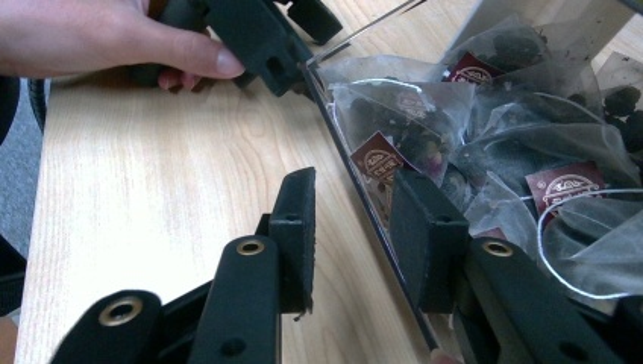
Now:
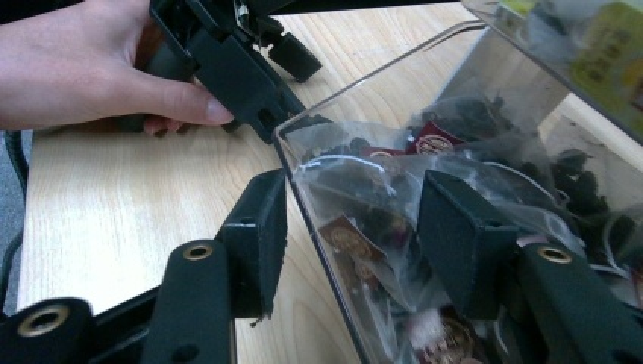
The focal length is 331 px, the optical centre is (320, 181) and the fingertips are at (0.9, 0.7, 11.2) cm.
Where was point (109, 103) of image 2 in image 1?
[119, 49]
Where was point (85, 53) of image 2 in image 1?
out of view
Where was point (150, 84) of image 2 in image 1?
[161, 31]
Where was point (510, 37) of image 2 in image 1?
out of view
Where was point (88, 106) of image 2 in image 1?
[98, 51]
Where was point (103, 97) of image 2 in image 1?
[113, 42]
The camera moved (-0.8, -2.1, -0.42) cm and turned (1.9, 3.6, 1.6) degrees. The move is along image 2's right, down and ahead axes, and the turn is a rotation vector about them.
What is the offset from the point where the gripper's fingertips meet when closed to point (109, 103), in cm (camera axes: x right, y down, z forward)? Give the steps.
In image 1: (119, 49)
Lens distortion: small
With the camera's turn undone = (119, 49) rotated by (-1.9, -3.6, -1.6) degrees = (89, 62)
Parallax in y = 62 − 103 = -41 px
Pixels from centre = 62 − 181 = -119 px
Depth = (focal length × move down − pixels from centre × move ahead) ÷ parallax = (331 × (-2.1) − (-119) × (-0.42)) ÷ (-41) = (-695.1 − 49.98) ÷ (-41) = -745.08 ÷ (-41) = 18.2 cm
Right of the camera = (x − centre x) × depth ÷ focal length = (109 − 320) × 18.2 ÷ 331 = -11.6 cm
Down from the camera = (y − centre y) × depth ÷ focal length = (103 − 181) × 18.2 ÷ 331 = -4.3 cm
Offset = (right, down, depth) − fingertips = (-11.6, -4.3, 18.2) − (0.9, 0.7, 11.2) = (-12.5, -5.0, 7.0) cm
If I closed now, would that point be between the fingertips? no
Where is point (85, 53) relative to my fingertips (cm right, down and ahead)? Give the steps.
In image 1: out of view, so can't triangulate
Depth by eye ≈ 16.9 cm
Right of the camera ≈ -12.2 cm
Down from the camera ≈ -6.6 cm
Offset = (right, down, depth) − fingertips = (-12.2, -6.6, 16.9) − (0.9, 0.7, 11.2) = (-13.1, -7.3, 5.7) cm
If I closed now, would that point be between the fingertips? no
